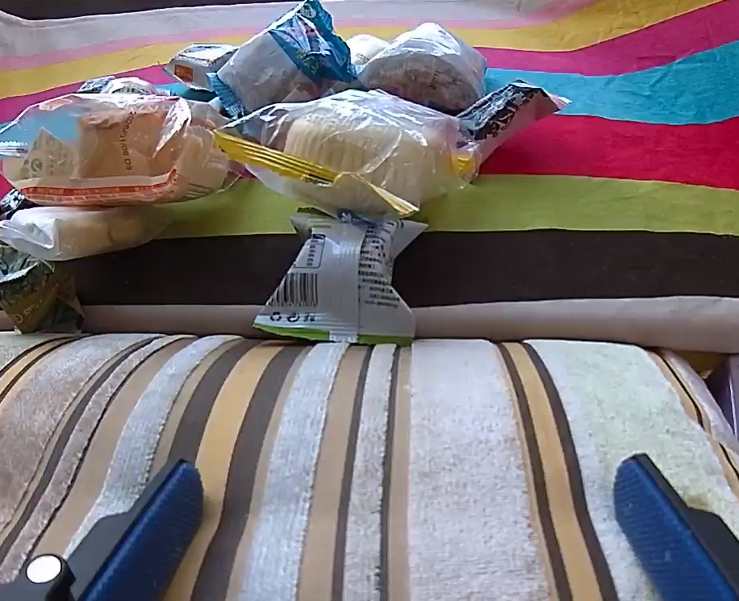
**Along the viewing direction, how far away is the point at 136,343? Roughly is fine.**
173 millimeters

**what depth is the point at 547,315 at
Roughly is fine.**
192 millimeters

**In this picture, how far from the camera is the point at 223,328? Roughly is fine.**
200 millimeters

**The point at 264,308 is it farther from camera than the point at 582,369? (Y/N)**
Y

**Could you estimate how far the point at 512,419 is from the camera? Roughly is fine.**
126 millimeters

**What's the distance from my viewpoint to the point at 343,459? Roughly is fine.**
114 millimeters

